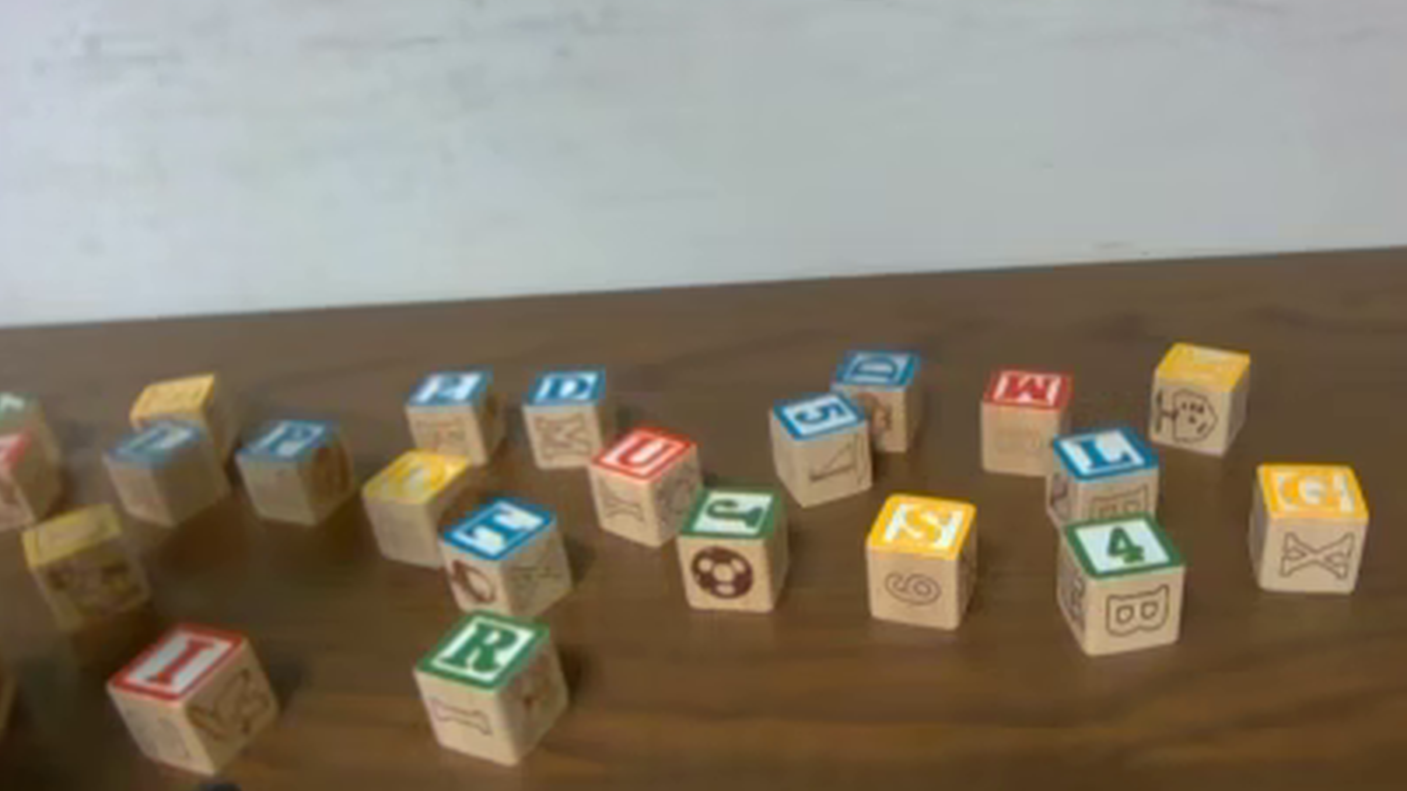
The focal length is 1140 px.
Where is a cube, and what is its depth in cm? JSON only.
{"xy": [925, 526], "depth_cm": 36.3}
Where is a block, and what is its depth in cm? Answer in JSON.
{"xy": [194, 701], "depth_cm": 32.7}
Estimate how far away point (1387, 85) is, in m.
0.552
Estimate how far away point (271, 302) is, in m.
0.649
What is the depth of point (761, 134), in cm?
58.2
